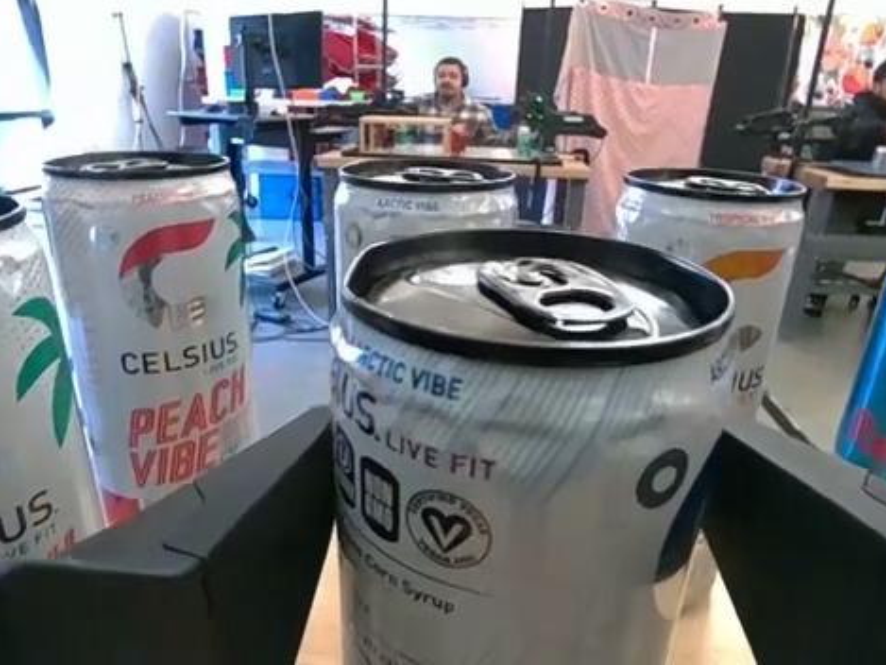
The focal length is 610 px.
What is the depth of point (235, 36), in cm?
305.7
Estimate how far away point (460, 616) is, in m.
0.077
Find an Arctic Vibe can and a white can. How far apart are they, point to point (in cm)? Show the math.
Arctic Vibe can: pixel (531, 359), depth ≈ 6.6 cm
White can: pixel (144, 220), depth ≈ 17.4 cm
Difference in the image plane ≈ 10.3 cm
Depth difference = 17.4 − 6.6 = 10.8 cm
Distance = √(difference in the image plane² + depth difference²) = √(10.3² + 10.8²) = 14.9 cm
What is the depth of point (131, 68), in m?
4.973
